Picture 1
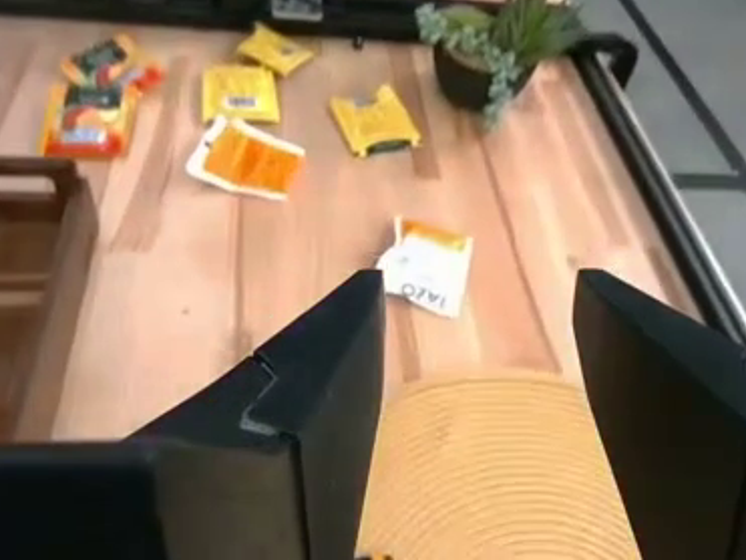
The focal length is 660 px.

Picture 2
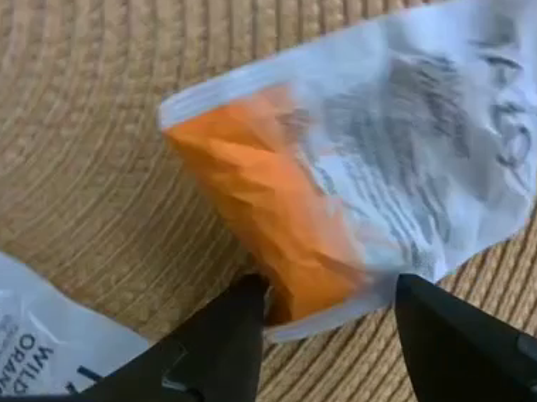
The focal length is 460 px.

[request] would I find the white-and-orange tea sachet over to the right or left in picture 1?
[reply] left
